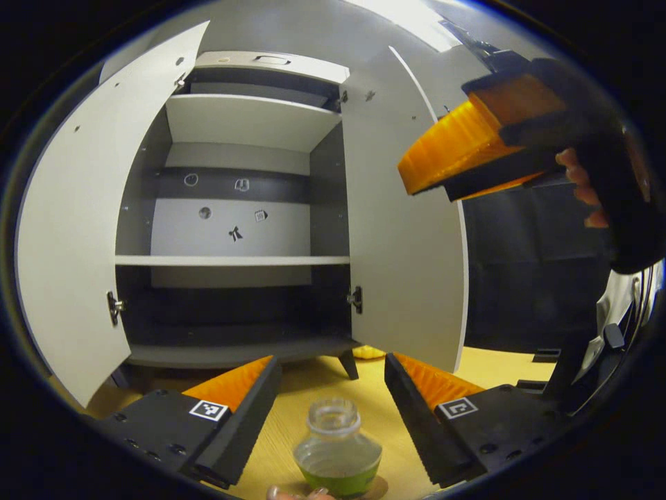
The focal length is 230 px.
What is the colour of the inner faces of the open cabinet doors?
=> The inner faces of the open cabinet doors are white.
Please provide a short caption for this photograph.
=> Open cabinet viewed from a gripper camera
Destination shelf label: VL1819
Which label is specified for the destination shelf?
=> The destination shelf label is VL1819.
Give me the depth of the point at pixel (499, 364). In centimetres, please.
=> 39.4 centimeters
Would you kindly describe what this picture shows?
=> A wide-angle view from a gripper shows a cabinet with its doors open, a small glass jar between the gripper's jaws, and a second handheld gripper at the upper right.
